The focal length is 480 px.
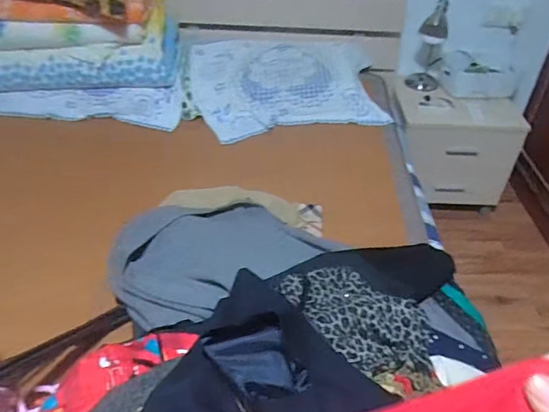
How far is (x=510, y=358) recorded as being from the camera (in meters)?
1.591

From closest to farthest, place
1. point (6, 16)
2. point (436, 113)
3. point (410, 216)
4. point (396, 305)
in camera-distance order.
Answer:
point (396, 305)
point (410, 216)
point (6, 16)
point (436, 113)

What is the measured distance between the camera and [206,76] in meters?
1.587

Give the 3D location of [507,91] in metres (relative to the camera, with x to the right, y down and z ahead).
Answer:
(0.890, -0.437, 1.802)

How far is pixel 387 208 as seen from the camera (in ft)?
5.285

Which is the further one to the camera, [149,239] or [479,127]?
[479,127]

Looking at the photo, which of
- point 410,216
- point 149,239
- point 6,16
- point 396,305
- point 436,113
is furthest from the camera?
point 436,113

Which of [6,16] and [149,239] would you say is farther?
[6,16]

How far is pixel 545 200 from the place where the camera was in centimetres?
179.1

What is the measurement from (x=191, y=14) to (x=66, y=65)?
1.629ft

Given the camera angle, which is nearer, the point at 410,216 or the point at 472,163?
the point at 410,216

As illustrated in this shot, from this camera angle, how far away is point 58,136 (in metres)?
1.504

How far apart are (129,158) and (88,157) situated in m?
0.126

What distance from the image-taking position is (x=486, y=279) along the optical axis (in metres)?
1.785

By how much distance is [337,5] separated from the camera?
5.818ft

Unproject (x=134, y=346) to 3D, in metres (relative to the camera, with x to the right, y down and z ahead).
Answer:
(-0.226, 0.228, 0.779)

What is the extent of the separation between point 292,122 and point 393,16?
60.3cm

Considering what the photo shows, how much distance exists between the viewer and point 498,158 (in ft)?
5.814

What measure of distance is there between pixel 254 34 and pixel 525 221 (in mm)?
1285

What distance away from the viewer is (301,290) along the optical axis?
81.5 cm

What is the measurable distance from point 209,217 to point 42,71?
79.8 cm

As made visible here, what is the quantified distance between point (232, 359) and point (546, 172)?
63.17 inches

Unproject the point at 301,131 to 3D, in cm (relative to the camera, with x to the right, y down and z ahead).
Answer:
(9.2, -24.8, 159.8)
